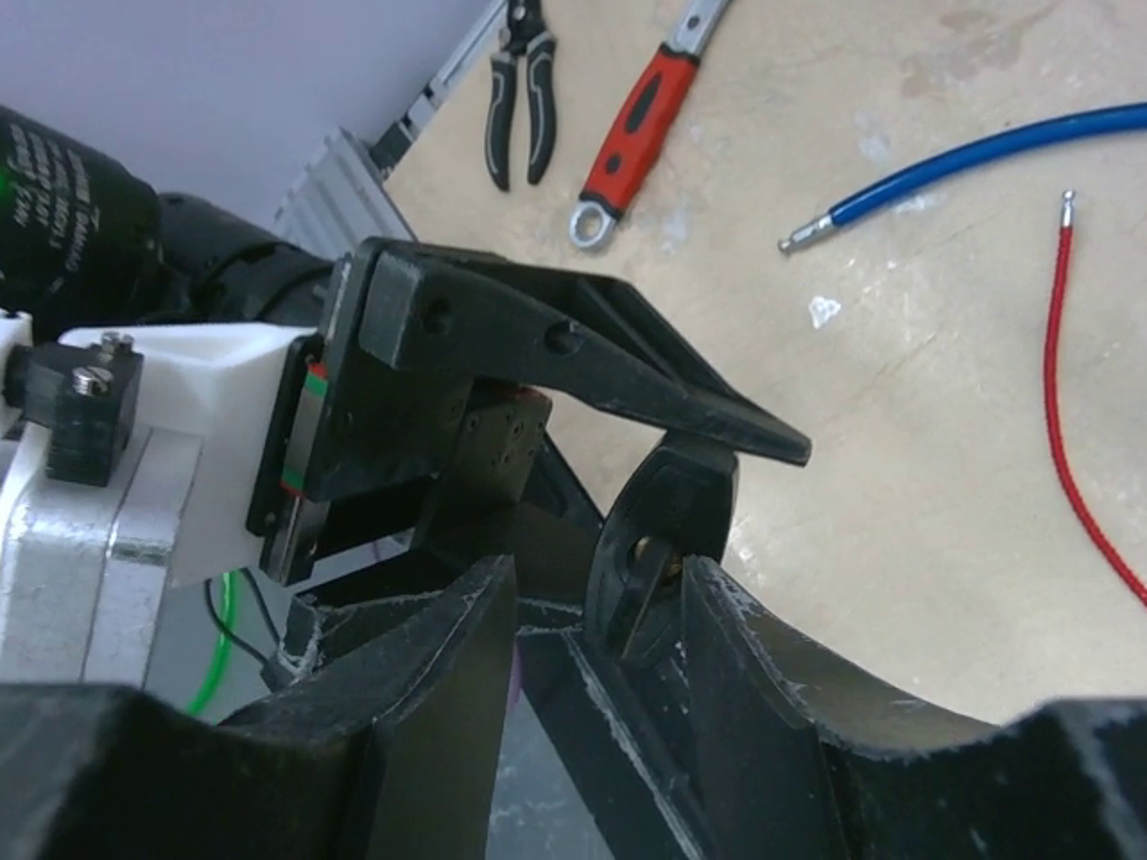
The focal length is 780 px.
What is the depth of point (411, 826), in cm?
6.2
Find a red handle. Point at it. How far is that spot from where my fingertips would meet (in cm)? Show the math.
Where the fingertips would meet: at (593, 578), depth ~ 14.8 cm
Red handle: at (635, 142), depth ~ 48.0 cm
Forward = object depth - fingertip depth = 48.0 - 14.8 = 33.2 cm
Right of the fingertips ~ 2.1 cm
Down from the fingertips ~ -21.0 cm
Straight-line distance = sqrt(forward**2 + right**2 + down**2) = sqrt(33.2**2 + 2.1**2 + (-21.0)**2) = 39.3 cm
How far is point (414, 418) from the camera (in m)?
0.19
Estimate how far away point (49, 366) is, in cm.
12.1
